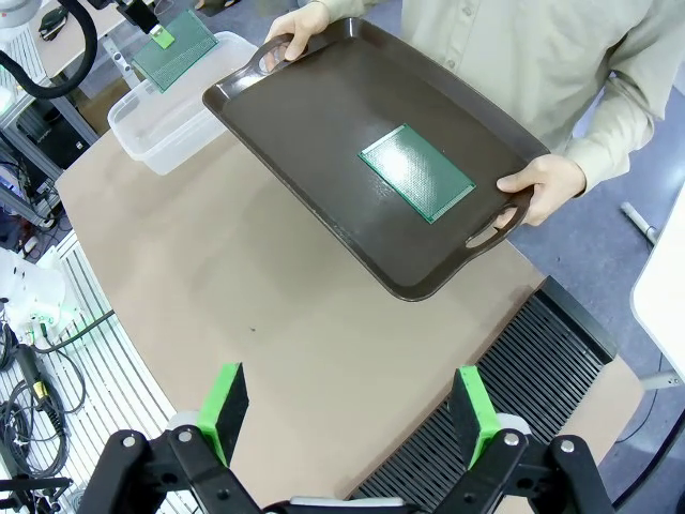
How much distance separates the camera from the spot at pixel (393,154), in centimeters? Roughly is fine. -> 47
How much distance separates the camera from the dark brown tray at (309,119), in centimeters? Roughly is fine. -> 49
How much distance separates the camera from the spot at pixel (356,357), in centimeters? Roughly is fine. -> 57
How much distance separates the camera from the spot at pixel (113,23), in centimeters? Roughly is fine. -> 114
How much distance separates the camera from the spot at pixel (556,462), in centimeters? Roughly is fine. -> 8
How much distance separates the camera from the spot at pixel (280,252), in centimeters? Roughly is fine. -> 64
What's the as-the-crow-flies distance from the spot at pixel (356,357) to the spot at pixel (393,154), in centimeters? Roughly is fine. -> 30
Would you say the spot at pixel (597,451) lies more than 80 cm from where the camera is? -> no
